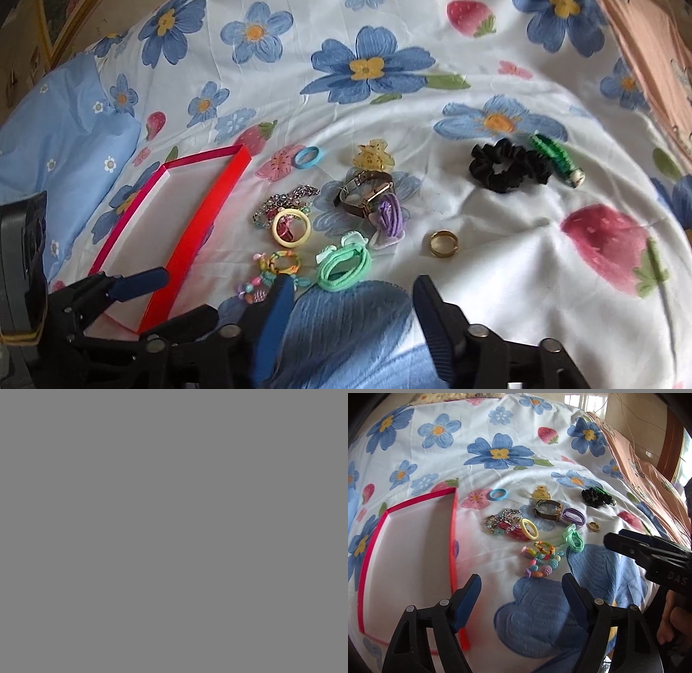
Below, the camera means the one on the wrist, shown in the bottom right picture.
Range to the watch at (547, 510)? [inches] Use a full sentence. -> Along the camera's viewing axis, the watch at (547, 510) is 10.6 inches out.
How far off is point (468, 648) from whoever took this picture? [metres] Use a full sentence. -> Relative to the camera, point (468, 648) sits at a depth of 0.096 metres.
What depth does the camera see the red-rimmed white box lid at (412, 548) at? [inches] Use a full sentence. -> From the lens, the red-rimmed white box lid at (412, 548) is about 6.7 inches away.
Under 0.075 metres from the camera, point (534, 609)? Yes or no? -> No.
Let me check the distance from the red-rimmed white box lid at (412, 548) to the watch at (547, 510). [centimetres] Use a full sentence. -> The red-rimmed white box lid at (412, 548) and the watch at (547, 510) sit about 27.2 centimetres from each other.
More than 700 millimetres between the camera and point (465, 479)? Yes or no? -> No.
